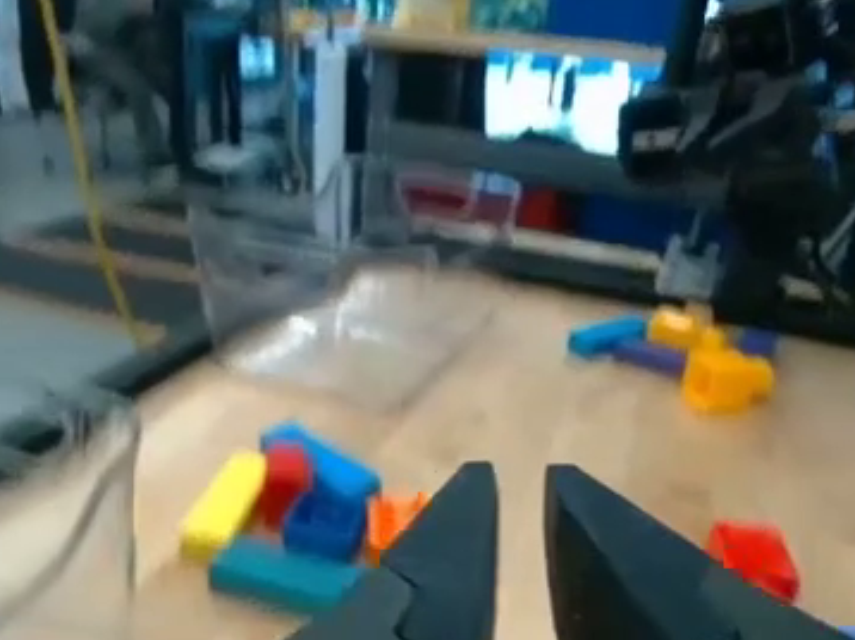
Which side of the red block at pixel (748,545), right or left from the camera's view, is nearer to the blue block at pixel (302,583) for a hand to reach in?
Left.

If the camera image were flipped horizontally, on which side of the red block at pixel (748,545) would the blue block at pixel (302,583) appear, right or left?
Right.

